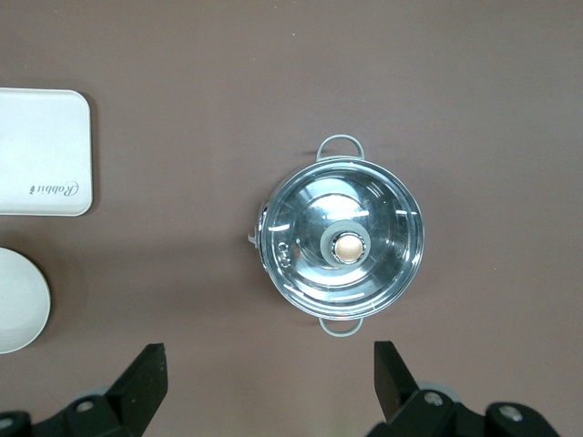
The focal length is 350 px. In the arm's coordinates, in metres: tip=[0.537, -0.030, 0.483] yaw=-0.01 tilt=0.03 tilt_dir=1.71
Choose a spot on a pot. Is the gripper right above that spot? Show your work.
Pot: at (337, 237)
Spot straight below the gripper: (285, 235)
Gap right in the image ≈ 0.070 m
Gap up in the image ≈ 0.009 m
Image right, in the arm's axes = (cos(yaw), sin(yaw)) = (cos(-0.01), sin(-0.01)) = (1.000, -0.010)
Image up, in the arm's axes = (-sin(yaw), cos(yaw)) = (0.010, 1.000)
Move = gap right * image right + gap up * image up = 0.070 * (1.000, -0.010) + 0.009 * (0.010, 1.000) = (0.070, 0.008) m
Target = tip + move = (0.537, -0.030) + (0.070, 0.008) = (0.607, -0.022) m
Length of the move = sqrt(0.070^2 + 0.008^2) = 0.070 m
Lined up (within 0.02 m)? 0.070 >= 0.02, so no
